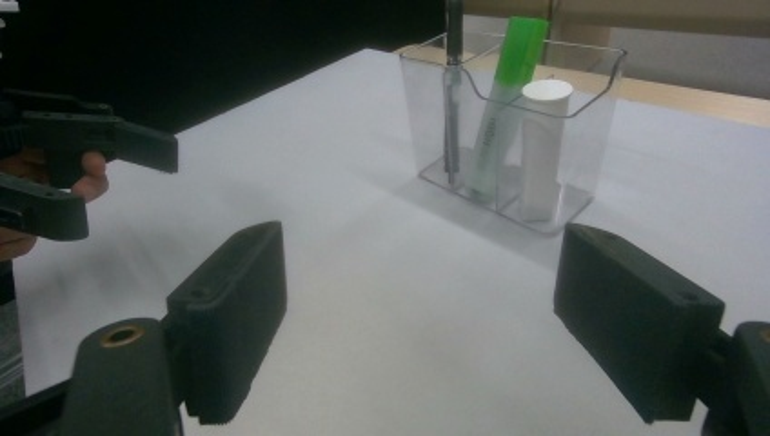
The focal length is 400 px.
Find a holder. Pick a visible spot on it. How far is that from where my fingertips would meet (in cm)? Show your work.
Where the fingertips would meet: at (415, 241), depth ≈ 11.2 cm
Holder: at (509, 148), depth ≈ 24.2 cm
Forward = object depth − fingertip depth = 24.2 − 11.2 = 13.0 cm
Right of the fingertips ≈ 6.8 cm
Down from the fingertips ≈ -4.9 cm
Straight-line distance = √(forward² + right² + down²) = √(13.0² + 6.8² + (-4.9)²) = 15.5 cm
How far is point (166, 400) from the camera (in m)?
0.047
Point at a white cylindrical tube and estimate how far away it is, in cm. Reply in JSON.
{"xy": [547, 93], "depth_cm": 21.6}
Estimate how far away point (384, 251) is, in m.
0.274
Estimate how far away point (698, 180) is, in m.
0.279
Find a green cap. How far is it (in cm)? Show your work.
Location: (527, 29)
Opposite edges: (502, 47), (539, 56)
Size in pixels = √((539 − 502)² + (56 − 47)²) = 38 px
Real size ≈ 2.4 cm
Distance = focal length × real size ÷ size in pixels = 400 × 2.4 ÷ 38 = 25.3 cm
